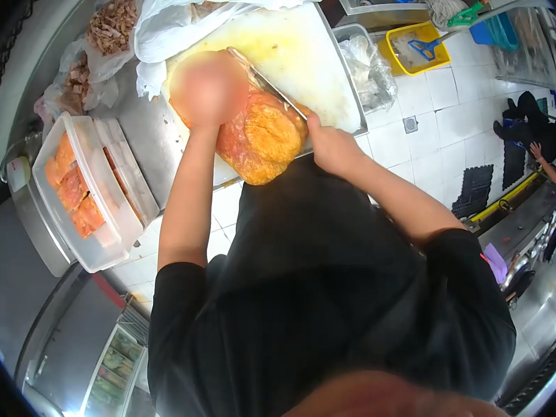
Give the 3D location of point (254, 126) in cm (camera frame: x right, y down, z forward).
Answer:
(-4.3, -14.7, 36.3)

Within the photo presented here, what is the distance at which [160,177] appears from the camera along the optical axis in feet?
1.675

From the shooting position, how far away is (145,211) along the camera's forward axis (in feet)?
1.577

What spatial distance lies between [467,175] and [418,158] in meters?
0.668

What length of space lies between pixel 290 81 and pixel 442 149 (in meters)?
1.499

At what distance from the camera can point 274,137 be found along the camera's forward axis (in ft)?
1.199

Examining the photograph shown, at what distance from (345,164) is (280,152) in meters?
0.118

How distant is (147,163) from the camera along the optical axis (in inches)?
19.59

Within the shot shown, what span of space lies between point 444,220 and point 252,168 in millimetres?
351

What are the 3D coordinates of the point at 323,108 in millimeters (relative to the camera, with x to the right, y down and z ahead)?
(93, -209, 406)

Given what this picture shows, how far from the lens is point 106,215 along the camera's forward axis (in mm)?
322

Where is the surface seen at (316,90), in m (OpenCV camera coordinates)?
(0.077, -0.245, 0.388)

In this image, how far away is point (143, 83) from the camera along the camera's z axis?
372 millimetres

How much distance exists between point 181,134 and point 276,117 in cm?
24.3

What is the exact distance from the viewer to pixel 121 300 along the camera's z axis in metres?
1.926

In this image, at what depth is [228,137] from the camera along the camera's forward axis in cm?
38.1

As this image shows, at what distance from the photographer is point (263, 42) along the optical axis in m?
0.345

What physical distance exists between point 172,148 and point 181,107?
0.525ft
